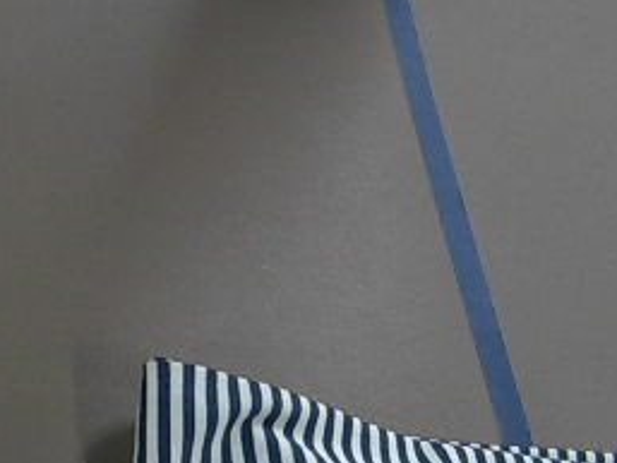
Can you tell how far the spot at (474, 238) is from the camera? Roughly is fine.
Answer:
37 centimeters
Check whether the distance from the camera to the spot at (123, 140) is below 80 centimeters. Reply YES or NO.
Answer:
YES
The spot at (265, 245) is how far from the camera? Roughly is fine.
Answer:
34 centimeters
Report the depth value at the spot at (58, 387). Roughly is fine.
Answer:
29 centimeters
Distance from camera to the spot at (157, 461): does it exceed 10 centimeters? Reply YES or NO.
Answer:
YES
